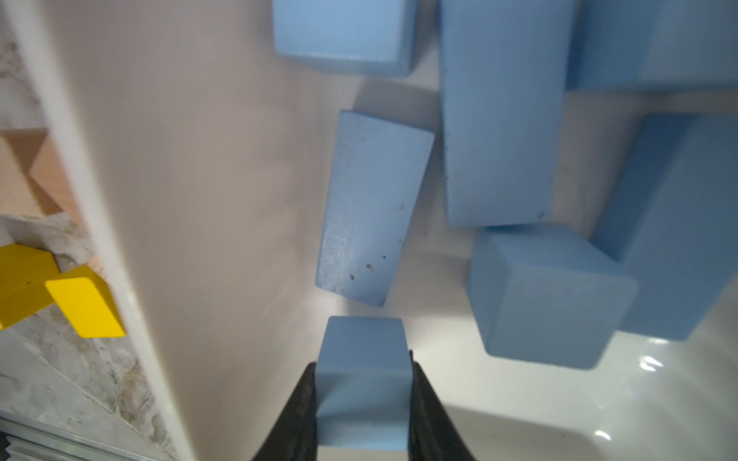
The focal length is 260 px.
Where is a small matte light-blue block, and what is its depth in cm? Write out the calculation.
Pixel: (667, 228)
Edges: (664, 114), (664, 338)
Size in the image = 338 - 114 = 224 px
True size ≈ 6.3 cm
Depth = focal length · true size / size in the image = 260 · 6.3 / 224 = 7.3 cm
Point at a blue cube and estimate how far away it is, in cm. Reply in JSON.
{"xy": [339, 35], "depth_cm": 5.5}
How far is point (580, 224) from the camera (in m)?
0.088
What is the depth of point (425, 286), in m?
0.108
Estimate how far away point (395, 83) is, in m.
0.082
